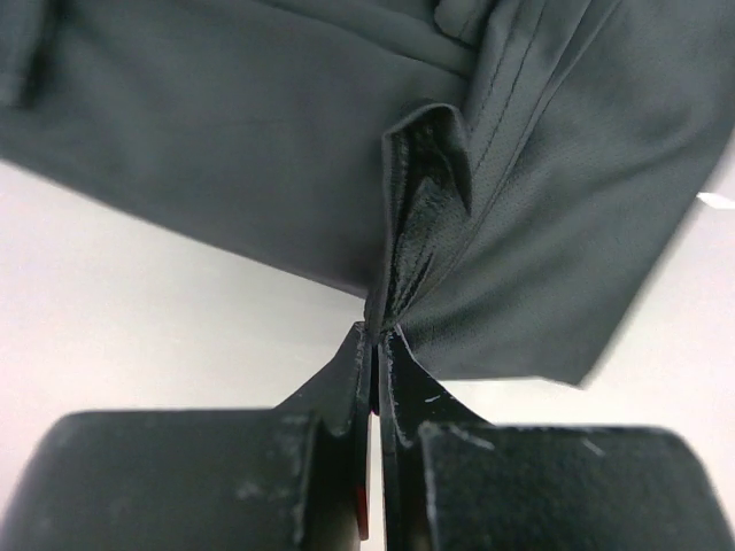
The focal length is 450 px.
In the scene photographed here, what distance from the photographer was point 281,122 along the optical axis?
0.186 meters

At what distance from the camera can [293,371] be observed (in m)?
0.217

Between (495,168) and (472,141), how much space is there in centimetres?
1.4

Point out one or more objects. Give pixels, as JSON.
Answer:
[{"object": "black cloth", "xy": [419, 195]}]

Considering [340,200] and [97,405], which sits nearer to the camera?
[340,200]

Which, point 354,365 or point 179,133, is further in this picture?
point 179,133

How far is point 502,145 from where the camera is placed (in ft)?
0.551

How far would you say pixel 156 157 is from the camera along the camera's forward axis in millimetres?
194

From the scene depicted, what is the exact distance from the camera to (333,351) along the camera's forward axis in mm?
211

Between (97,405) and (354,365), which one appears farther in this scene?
(97,405)

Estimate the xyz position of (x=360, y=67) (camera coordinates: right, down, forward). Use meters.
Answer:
(-0.005, -0.082, 0.176)

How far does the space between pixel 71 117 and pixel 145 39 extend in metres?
0.049

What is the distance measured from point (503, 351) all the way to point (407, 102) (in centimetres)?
11.2

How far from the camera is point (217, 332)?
217 millimetres

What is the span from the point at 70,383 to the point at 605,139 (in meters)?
0.283

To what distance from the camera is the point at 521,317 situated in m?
0.190

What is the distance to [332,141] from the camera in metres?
0.187

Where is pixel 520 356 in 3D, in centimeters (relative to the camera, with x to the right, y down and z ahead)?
(6.5, 3.5, 19.7)
